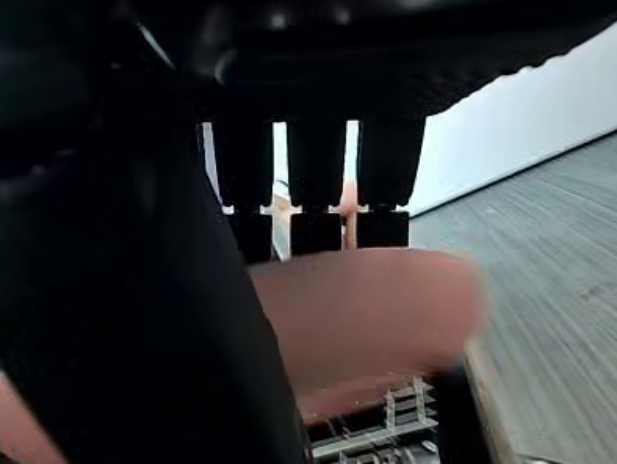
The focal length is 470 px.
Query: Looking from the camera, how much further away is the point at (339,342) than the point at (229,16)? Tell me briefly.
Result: Just about 4.6cm.
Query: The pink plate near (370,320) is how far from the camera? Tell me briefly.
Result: About 9.9cm.
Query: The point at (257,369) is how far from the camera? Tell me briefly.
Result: Maybe 6.5cm.
